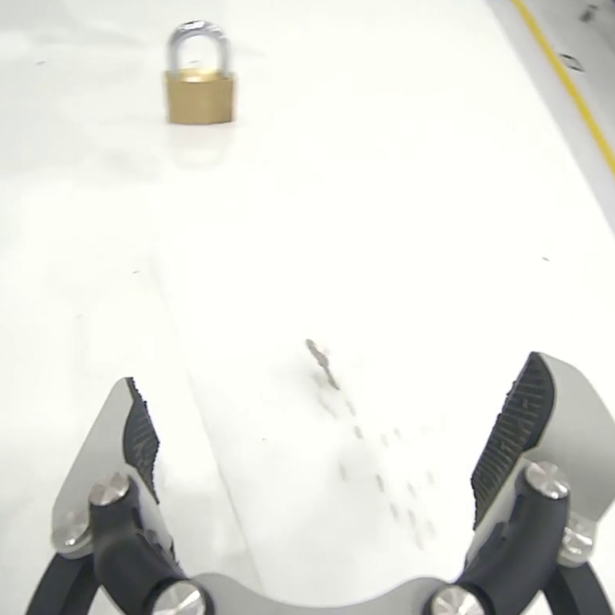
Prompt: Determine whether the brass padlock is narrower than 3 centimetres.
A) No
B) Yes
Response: A) No

